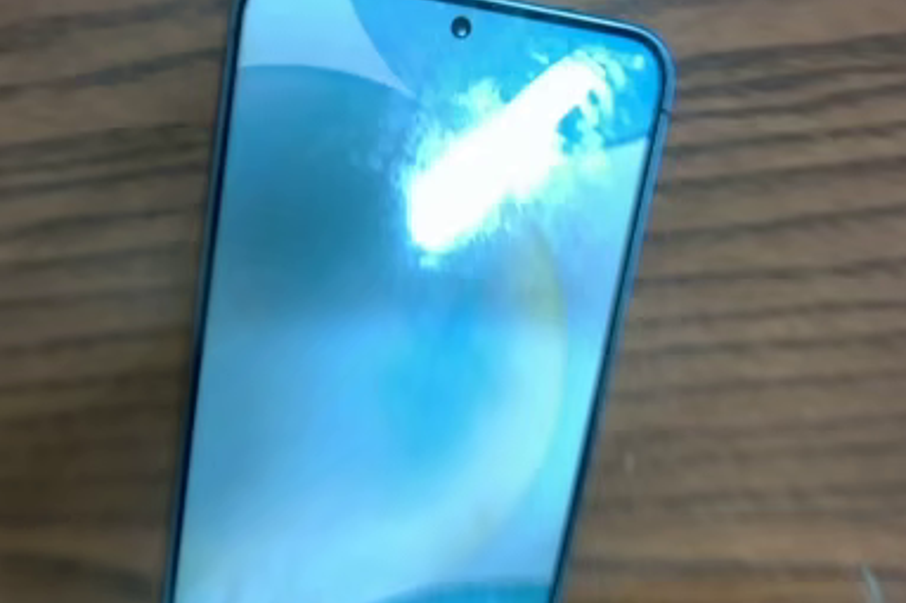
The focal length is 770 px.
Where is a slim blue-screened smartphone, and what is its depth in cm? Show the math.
Location: (438, 138)
Edges: (195, 377), (591, 432)
Apparent size = √((591 − 195)² + (432 − 377)²) = 400 px
Physical size ≈ 7.3 cm
Depth = focal length × physical size / apparent size = 770 × 7.3 / 400 = 14.1 cm
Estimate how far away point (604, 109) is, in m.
0.130
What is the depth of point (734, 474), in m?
0.157
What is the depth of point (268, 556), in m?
0.144
